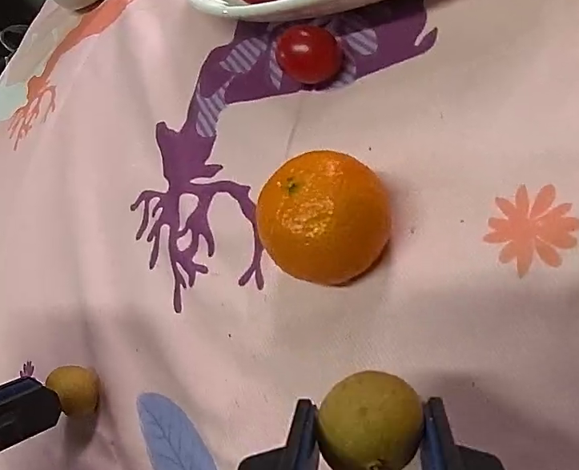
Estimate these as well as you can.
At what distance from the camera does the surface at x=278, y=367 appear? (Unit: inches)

Somewhere near 7.1 in.

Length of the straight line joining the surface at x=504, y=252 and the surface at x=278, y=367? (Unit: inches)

Somewhere around 3.6 in.

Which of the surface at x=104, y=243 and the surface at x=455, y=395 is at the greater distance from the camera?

It's the surface at x=104, y=243.

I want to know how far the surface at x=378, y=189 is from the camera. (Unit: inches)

The camera is 6.4 in from the surface at x=378, y=189.

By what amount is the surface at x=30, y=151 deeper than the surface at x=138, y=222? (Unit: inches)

The surface at x=30, y=151 is farther by 4.7 in.

